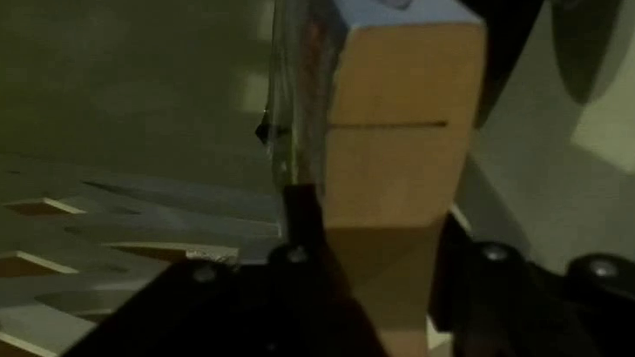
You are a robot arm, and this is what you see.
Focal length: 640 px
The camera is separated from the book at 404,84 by 12.5 centimeters.
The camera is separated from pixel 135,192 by 36.2 centimeters.
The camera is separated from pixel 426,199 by 13.8 centimeters.
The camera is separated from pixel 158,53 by 36.1 centimeters.
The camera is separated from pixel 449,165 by 13.5 centimeters.
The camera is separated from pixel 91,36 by 35.0 centimeters.
